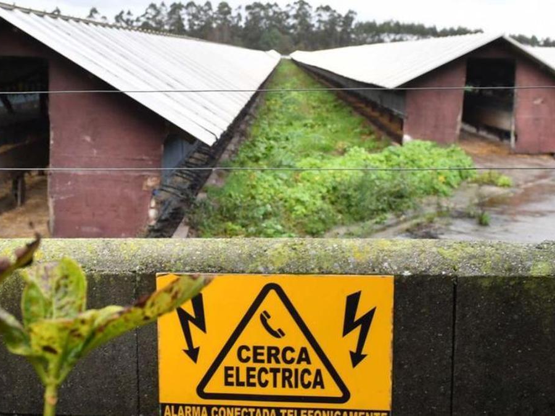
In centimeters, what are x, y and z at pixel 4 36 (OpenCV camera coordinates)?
(-325, -205, 857)

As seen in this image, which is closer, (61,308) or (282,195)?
(61,308)

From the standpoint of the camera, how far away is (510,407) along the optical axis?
2.63 meters

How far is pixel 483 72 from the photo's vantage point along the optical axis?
27415 mm

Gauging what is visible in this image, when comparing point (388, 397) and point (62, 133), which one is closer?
point (388, 397)

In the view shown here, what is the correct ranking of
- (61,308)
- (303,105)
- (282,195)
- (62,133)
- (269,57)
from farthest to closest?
(269,57) > (303,105) > (282,195) > (62,133) > (61,308)

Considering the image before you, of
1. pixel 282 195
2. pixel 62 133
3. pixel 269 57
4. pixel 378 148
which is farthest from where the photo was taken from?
pixel 269 57

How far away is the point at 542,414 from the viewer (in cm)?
263

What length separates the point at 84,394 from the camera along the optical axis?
267 centimetres

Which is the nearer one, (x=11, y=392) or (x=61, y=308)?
(x=61, y=308)

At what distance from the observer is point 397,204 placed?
12.2 meters

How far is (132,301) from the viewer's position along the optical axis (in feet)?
8.42

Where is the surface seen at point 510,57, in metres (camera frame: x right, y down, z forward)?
(6.05, -3.90, 18.94)

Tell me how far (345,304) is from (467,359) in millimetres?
496

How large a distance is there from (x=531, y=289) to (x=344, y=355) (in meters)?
0.69

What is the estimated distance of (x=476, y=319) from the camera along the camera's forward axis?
2580 millimetres

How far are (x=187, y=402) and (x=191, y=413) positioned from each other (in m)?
0.04

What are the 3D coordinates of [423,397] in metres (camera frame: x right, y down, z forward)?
(0.53, 0.69, 2.65)

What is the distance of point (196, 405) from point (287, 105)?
25061 mm

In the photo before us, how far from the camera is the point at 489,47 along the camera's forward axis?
18.7 meters

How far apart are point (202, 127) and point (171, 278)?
207 inches

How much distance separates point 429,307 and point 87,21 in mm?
12055

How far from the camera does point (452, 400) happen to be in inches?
104
